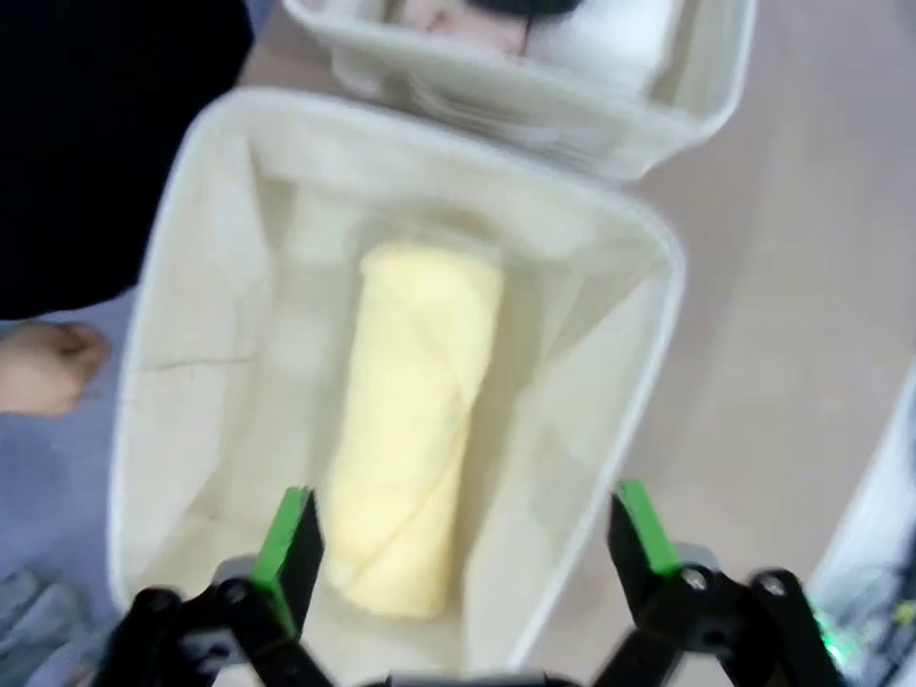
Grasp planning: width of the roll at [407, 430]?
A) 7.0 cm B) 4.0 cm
A
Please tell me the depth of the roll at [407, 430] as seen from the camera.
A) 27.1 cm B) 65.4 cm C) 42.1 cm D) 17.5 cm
A
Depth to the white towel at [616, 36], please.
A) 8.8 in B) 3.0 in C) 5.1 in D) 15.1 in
A
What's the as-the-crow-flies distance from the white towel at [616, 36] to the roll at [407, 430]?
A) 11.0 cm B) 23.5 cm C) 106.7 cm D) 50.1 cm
B
